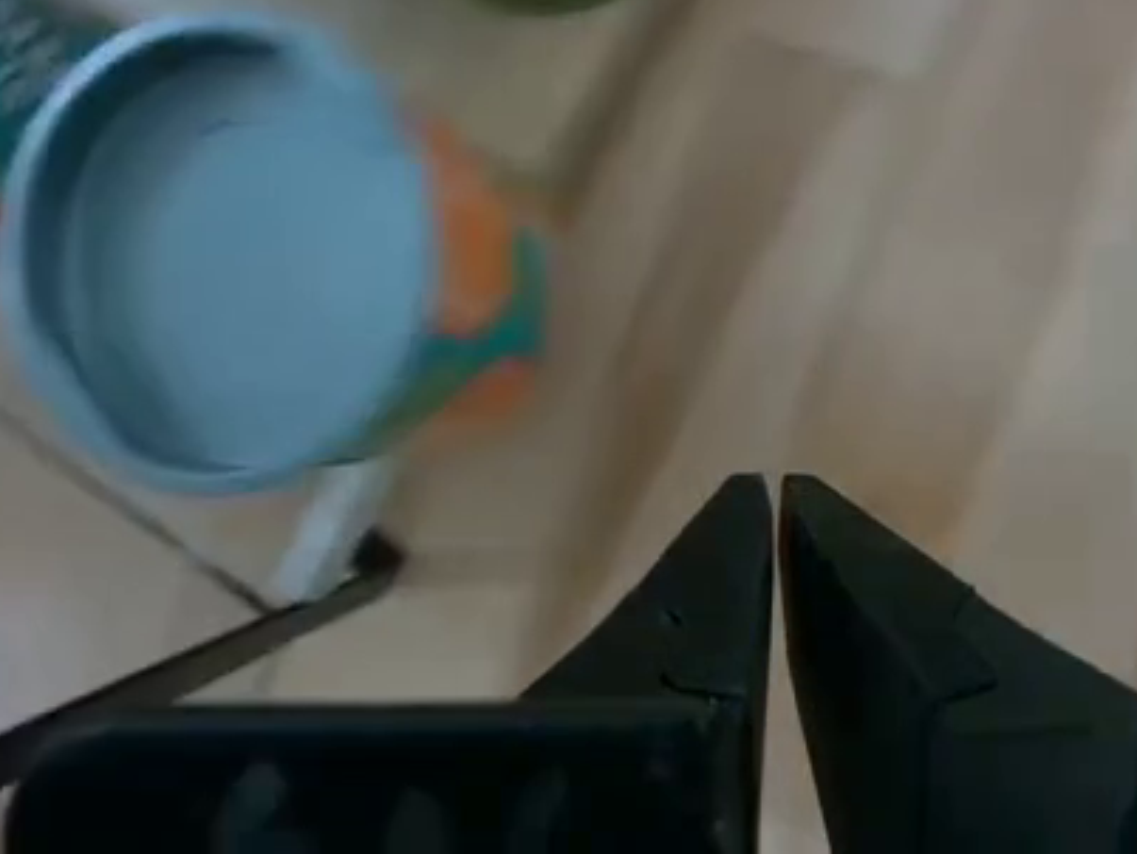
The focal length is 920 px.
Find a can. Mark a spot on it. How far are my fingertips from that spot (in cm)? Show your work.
Where the fingertips would meet: at (775, 514), depth ≈ 11.0 cm
Can: at (270, 258), depth ≈ 14.2 cm
Ahead = object depth - fingertip depth = 14.2 - 11.0 = 3.2 cm
Right of the fingertips ≈ -7.5 cm
Down from the fingertips ≈ -3.4 cm
Total distance = √(ahead² + right² + down²) = √(3.2² + (-7.5)² + (-3.4)²) = 8.8 cm
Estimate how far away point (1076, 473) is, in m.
0.216
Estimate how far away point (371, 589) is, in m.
0.235
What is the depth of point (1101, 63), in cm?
21.6
